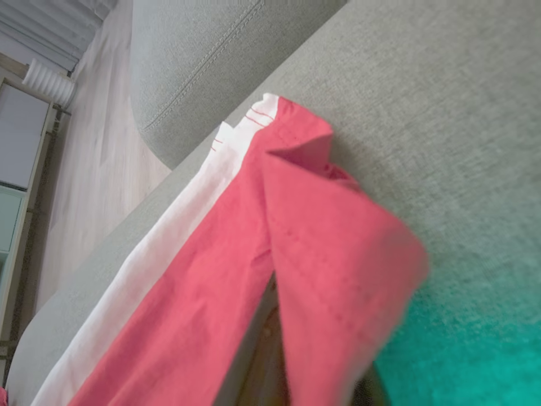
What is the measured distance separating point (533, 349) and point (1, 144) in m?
2.750

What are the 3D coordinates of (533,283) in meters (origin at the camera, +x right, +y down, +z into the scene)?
(0.061, 0.018, 0.056)

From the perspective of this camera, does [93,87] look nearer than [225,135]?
No

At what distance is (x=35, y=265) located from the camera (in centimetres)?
195.4

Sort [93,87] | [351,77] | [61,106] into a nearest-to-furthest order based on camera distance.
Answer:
1. [351,77]
2. [93,87]
3. [61,106]

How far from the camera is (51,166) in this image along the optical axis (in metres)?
2.542

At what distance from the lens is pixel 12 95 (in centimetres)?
230.0

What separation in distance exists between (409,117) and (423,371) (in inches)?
3.12

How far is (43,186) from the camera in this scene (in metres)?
2.352

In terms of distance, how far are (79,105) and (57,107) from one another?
22.3cm

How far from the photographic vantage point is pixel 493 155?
7.1 cm

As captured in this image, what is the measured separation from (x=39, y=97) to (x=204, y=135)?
2848 mm

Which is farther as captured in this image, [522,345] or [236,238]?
[236,238]

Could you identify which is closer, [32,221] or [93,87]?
[32,221]

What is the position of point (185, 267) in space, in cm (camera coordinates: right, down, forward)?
(-4.1, 3.1, 13.7)

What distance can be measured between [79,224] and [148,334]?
1734mm

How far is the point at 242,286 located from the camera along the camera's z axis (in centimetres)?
11.0

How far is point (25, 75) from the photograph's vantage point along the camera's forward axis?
2667 millimetres

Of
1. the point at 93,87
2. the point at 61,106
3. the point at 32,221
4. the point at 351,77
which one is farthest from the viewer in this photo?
the point at 61,106

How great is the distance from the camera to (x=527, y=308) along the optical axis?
0.055 metres

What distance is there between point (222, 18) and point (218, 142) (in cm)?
23.7

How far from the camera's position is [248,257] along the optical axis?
0.113m

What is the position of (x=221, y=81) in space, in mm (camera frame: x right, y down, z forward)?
(-57, -144, 350)
